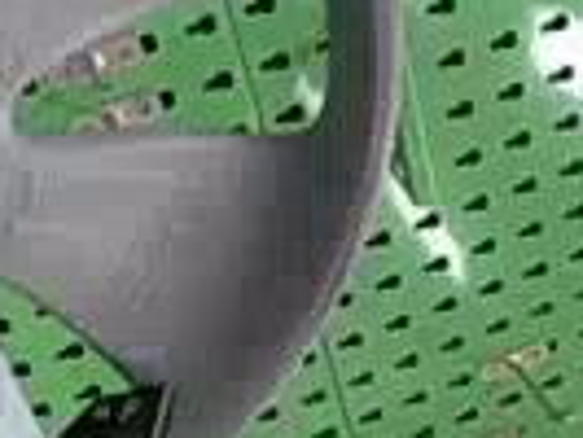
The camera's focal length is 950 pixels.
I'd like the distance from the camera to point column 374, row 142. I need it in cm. 26.7
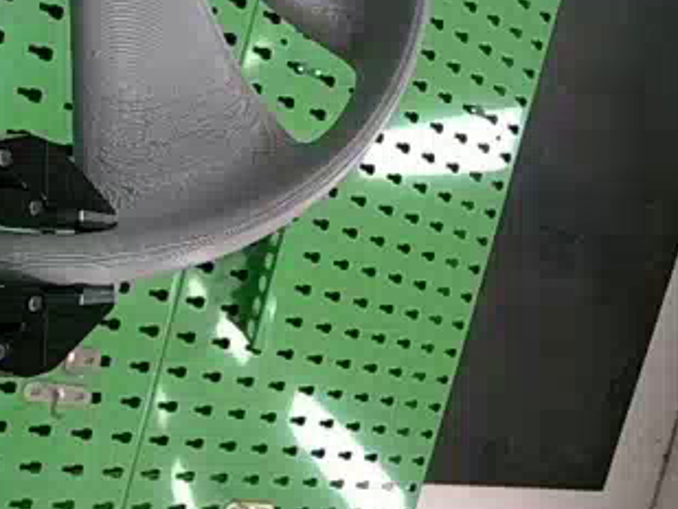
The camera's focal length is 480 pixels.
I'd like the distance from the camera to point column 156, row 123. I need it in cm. 15.1
